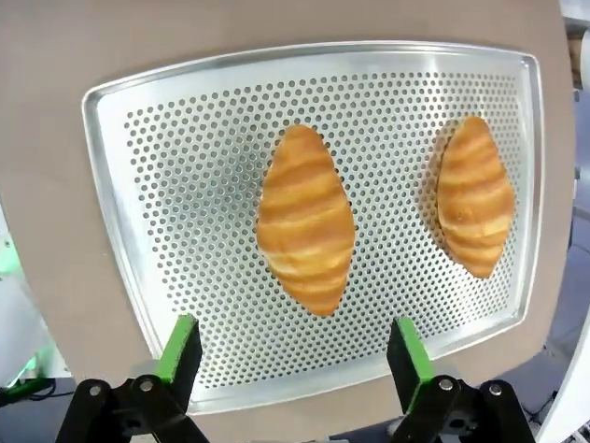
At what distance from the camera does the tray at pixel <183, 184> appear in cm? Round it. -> ~24 cm
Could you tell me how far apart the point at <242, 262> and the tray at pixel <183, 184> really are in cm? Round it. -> ~8 cm
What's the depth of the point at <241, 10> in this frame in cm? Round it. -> ~21 cm
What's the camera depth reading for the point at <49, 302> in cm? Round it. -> ~25 cm
